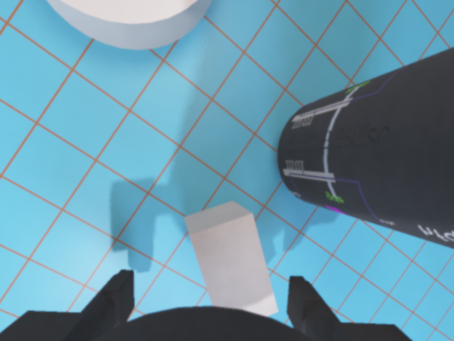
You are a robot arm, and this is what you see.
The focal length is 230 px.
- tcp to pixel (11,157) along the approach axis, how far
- I'd say 0.6 cm.
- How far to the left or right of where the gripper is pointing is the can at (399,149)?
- Around 5.5 cm to the right.
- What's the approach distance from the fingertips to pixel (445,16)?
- Pixel (445,16): 6.0 cm.
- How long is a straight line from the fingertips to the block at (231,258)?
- Approximately 2.3 cm.
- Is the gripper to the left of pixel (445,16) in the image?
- Yes
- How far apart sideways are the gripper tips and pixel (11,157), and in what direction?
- Estimate: 10.2 cm to the left.
